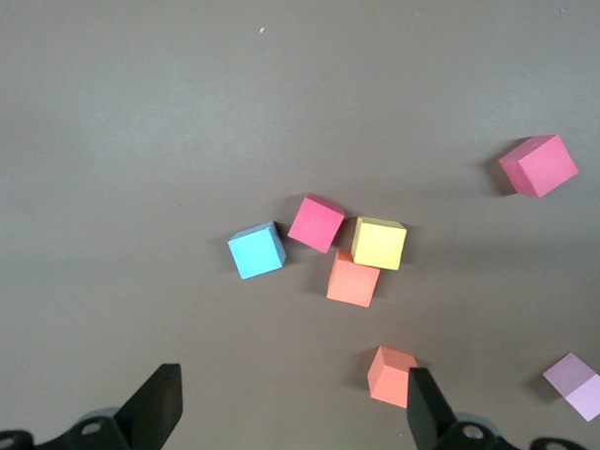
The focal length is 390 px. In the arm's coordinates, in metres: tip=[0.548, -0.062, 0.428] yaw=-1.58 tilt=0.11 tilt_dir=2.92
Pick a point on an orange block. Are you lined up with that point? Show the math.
Orange block: pixel (352, 281)
Going straight down, the gripper lands at: (318, 234)
Error right in the image ≈ 0.047 m
Error up in the image ≈ -0.070 m
Image right, in the arm's axes = (cos(yaw), sin(yaw)) = (cos(-1.58), sin(-1.58)) = (-0.009, -1.000)
Image up, in the arm's axes = (-sin(yaw), cos(yaw)) = (1.000, -0.009)
Move = error right · image right + error up · image up = 0.047 · (-0.009, -1.000) + (-0.070) · (1.000, -0.009) = (-0.070, -0.046) m
New position = tip + move = (0.548, -0.062) + (-0.070, -0.046) = (0.478, -0.108) m
Length of the move = √((-0.070)² + (-0.046)²) = 0.084 m
Lined up (within 0.02 m)? 0.084 ≥ 0.02, so no
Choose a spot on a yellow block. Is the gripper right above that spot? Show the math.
Yellow block: pixel (379, 238)
Going straight down, the gripper lands at: (318, 234)
Error right in the image ≈ 0.084 m
Error up in the image ≈ -0.007 m
Image right, in the arm's axes = (cos(yaw), sin(yaw)) = (cos(-1.58), sin(-1.58)) = (-0.009, -1.000)
Image up, in the arm's axes = (-sin(yaw), cos(yaw)) = (1.000, -0.009)
Move = error right · image right + error up · image up = 0.084 · (-0.009, -1.000) + (-0.007) · (1.000, -0.009) = (-0.008, -0.084) m
New position = tip + move = (0.548, -0.062) + (-0.008, -0.084) = (0.540, -0.146) m
Length of the move = √((-0.008)² + (-0.084)²) = 0.084 m
Lined up (within 0.02 m)? 0.084 ≥ 0.02, so no
